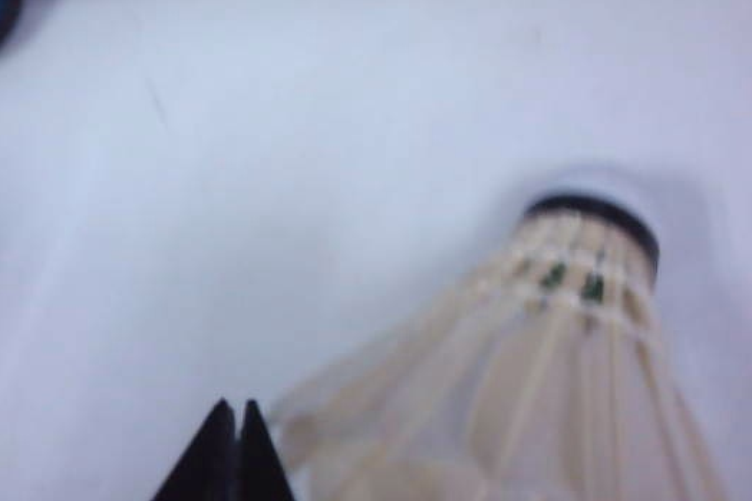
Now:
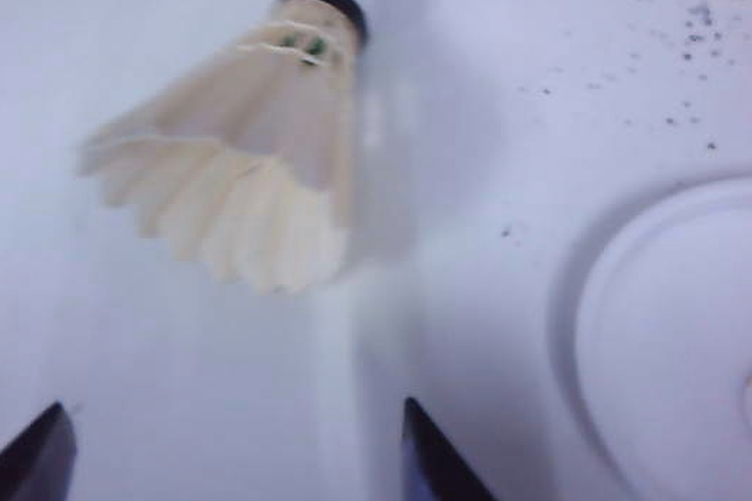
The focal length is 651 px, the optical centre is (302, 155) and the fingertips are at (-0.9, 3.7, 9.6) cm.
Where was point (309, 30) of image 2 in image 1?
[589, 264]
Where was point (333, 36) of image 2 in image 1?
[618, 269]
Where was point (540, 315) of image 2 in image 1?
out of view
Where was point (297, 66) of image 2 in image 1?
[583, 320]
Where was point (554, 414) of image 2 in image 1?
out of view
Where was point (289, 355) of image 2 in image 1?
out of view
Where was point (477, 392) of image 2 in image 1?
out of view
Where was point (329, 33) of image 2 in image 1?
[611, 266]
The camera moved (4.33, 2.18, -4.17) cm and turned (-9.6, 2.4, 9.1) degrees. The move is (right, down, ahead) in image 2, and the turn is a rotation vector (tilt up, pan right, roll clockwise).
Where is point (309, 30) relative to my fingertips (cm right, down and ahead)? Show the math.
Match in image 1: (589, 264)
Lens distortion: small
With the camera's turn undone = (589, 264) rotated by (9.6, -2.4, -9.1) degrees = (560, 110)
Parallax in x = 560 - 309 = 251 px
Pixels from centre = 560 - 302 = 258 px
Depth = (focal length * move right - pixels from centre * move ahead) / parallax = (651 * 4.33 - 258 * (-4.17)) / 251 = (2818.83 - (-1075.86)) / 251 = 3894.69 / 251 = 15.5 cm
Right of the camera = (x - centre x) * depth / focal length = (309 - 302) * 15.5 / 651 = 0.2 cm
Down from the camera = (y - centre y) * depth / focal length = (30 - 155) * 15.5 / 651 = -3.0 cm
From the fingertips = (right, down, depth) - fingertips = (0.2, -3.0, 15.5) - (-0.9, 3.7, 9.6) = (1.1, -6.7, 5.9) cm
Between the fingers? no
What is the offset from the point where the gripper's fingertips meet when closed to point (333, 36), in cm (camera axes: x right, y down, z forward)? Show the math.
Match in image 1: (618, 269)
Lens distortion: small
With the camera's turn undone = (618, 269) rotated by (9.6, -2.4, -9.1) degrees = (588, 110)
Parallax in x = 588 - 333 = 255 px
Pixels from centre = 588 - 302 = 286 px
Depth = (focal length * move right - pixels from centre * move ahead) / parallax = (651 * 4.33 - 286 * (-4.17)) / 255 = (2818.83 - (-1192.62)) / 255 = 4011.45 / 255 = 15.7 cm
Right of the camera = (x - centre x) * depth / focal length = (333 - 302) * 15.7 / 651 = 0.7 cm
Down from the camera = (y - centre y) * depth / focal length = (36 - 155) * 15.7 / 651 = -2.9 cm
From the fingertips = (right, down, depth) - fingertips = (0.7, -2.9, 15.7) - (-0.9, 3.7, 9.6) = (1.6, -6.6, 6.1) cm
Between the fingers? no
